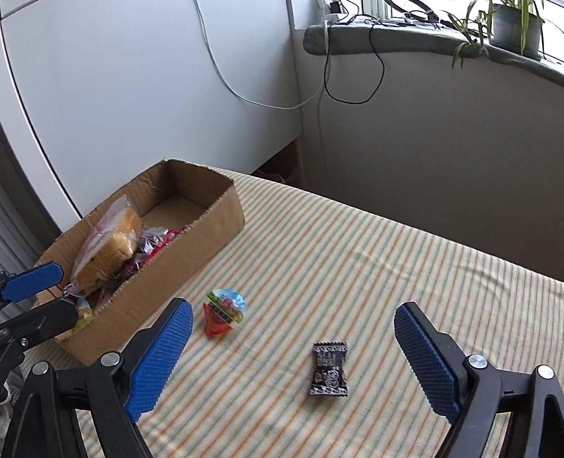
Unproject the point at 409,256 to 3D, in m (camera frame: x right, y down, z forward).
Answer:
(0.134, 0.029, 0.266)

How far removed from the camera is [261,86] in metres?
0.58

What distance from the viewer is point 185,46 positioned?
1.283ft

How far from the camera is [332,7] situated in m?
0.57

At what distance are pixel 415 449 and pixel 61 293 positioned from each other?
0.44 m

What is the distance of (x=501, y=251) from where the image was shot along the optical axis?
0.57 metres

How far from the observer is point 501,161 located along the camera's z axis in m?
0.46

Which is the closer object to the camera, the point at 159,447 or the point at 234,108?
the point at 159,447

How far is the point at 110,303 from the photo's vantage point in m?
0.20

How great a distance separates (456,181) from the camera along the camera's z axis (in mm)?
562

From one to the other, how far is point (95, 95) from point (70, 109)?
0.144 feet

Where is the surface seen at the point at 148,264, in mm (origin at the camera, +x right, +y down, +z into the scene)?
(-119, 31, 225)

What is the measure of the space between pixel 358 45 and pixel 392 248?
50.2cm

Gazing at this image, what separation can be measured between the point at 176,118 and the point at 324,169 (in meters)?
0.48

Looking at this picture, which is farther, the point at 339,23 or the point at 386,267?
the point at 339,23

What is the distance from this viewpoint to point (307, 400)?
18.4 centimetres

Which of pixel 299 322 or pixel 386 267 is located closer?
pixel 299 322
